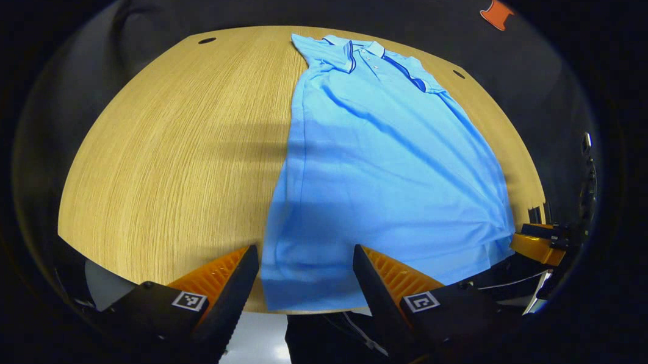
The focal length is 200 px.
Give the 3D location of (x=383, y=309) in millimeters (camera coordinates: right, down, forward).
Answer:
(34, 77, 80)

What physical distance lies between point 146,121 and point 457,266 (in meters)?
0.493

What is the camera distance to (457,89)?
399mm

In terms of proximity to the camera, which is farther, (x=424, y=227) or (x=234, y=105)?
(x=234, y=105)

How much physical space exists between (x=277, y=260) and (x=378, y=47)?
583 mm

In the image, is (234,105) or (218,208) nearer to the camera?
(218,208)

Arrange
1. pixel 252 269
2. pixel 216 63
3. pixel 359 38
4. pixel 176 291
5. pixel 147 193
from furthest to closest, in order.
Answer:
1. pixel 359 38
2. pixel 216 63
3. pixel 147 193
4. pixel 252 269
5. pixel 176 291

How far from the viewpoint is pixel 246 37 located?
0.361m

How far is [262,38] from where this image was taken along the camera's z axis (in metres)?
0.363

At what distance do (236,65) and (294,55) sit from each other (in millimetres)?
123

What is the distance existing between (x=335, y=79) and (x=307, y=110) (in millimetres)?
104

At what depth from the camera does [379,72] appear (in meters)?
0.325

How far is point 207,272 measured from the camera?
0.312ft

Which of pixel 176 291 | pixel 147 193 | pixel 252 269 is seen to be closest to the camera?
pixel 176 291

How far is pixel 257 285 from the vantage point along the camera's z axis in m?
0.144

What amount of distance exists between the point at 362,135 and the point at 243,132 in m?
0.147

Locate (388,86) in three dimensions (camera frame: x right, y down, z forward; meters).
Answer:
(0.122, -0.194, 0.302)

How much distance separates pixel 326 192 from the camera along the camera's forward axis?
191 millimetres

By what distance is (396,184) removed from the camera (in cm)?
21.0

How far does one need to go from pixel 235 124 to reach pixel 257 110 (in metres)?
0.038

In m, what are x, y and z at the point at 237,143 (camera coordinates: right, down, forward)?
(-0.099, -0.050, 0.205)

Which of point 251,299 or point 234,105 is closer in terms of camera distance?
point 251,299

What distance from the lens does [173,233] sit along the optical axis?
0.146m
